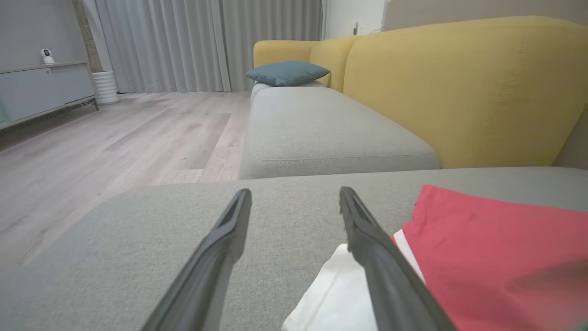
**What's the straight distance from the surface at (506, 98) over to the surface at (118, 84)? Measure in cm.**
approx. 428.7 centimeters

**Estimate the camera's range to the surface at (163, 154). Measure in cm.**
approx. 137.0 centimeters

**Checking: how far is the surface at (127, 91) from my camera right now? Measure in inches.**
approx. 129.3 inches

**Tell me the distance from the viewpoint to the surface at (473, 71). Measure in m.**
approx. 0.553 meters

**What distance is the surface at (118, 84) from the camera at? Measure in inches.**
approx. 126.9 inches

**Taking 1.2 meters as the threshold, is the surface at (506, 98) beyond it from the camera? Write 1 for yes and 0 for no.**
0

